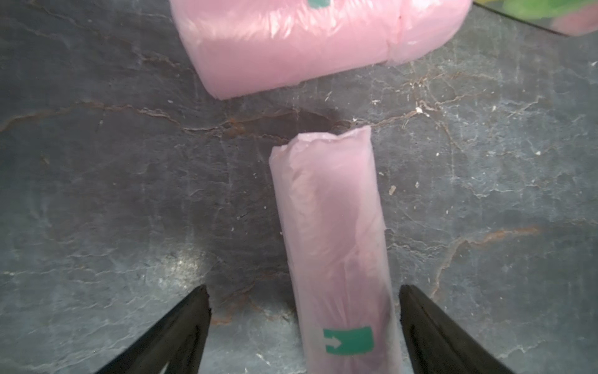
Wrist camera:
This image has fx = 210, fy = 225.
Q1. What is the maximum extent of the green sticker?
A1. about 2.0cm

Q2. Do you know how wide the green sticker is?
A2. about 1.0cm

